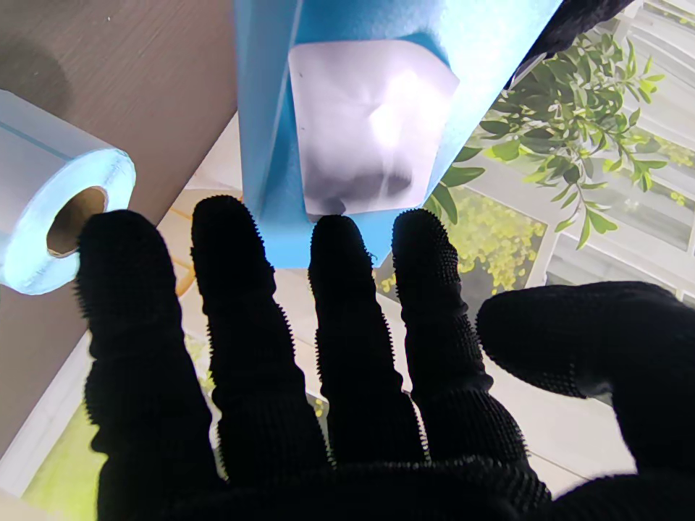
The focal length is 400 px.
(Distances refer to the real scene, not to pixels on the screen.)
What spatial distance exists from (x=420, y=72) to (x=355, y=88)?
0.017 metres

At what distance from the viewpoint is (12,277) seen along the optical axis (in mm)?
179

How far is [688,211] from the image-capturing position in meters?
0.513

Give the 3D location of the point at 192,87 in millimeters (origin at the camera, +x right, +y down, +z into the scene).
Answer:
(-148, -165, 379)

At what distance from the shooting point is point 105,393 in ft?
0.257

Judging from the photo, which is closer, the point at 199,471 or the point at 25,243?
the point at 199,471

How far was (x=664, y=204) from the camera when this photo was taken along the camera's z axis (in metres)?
0.512

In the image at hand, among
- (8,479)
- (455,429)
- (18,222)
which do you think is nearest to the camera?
(455,429)

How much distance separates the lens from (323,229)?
0.388 ft

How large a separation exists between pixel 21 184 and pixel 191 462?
0.163 meters

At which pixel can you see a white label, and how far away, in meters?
(371, 122), 0.111 meters

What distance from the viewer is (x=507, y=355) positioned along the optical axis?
76 millimetres

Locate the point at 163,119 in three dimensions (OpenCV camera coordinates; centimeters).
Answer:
(-16.7, -12.9, 36.1)

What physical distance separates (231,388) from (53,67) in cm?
24.2

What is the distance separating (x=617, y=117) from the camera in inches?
21.61

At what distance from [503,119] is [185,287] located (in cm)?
45.3

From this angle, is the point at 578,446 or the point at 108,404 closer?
the point at 108,404

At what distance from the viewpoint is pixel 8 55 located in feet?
0.637
